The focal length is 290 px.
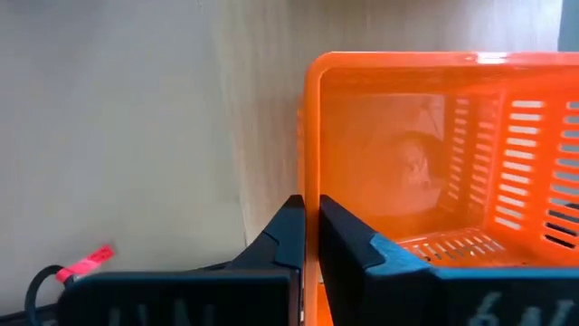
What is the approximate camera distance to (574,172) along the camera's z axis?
0.17m

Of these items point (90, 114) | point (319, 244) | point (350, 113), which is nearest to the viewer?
point (319, 244)

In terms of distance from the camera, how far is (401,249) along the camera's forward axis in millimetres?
68

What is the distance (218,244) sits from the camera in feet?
1.05

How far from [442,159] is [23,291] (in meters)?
0.40

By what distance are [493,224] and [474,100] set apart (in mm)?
90

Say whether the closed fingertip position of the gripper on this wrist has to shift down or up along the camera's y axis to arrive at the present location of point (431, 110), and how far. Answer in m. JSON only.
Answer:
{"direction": "up", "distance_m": 0.054}

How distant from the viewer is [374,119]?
0.18 metres

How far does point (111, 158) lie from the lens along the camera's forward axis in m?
0.28

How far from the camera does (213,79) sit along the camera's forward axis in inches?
10.97

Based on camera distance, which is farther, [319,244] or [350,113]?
[350,113]

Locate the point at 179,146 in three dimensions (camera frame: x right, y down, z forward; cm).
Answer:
(-10.7, -1.8, 28.7)

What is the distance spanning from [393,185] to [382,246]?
0.14 m

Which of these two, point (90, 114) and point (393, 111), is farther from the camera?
point (90, 114)

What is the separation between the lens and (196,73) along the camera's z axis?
27.5 cm

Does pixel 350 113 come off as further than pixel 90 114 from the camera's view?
No

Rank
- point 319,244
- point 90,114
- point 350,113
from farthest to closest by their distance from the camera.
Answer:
point 90,114, point 350,113, point 319,244

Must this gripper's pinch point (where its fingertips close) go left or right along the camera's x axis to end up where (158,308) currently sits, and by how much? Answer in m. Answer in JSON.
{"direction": "left", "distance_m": 0.026}

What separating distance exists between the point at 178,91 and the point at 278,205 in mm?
152

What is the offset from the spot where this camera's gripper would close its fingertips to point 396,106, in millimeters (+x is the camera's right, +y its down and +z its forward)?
(58, -55, 78)

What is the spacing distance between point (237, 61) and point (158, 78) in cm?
7.4

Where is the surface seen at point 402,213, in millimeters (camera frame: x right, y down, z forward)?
(79, 34, 203)

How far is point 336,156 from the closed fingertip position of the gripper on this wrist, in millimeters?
81

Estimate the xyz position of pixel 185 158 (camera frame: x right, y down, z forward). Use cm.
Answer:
(-10.2, -0.6, 29.1)

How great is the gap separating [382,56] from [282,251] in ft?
0.24

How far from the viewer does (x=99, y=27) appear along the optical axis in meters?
0.25

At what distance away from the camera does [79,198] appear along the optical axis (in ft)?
0.92
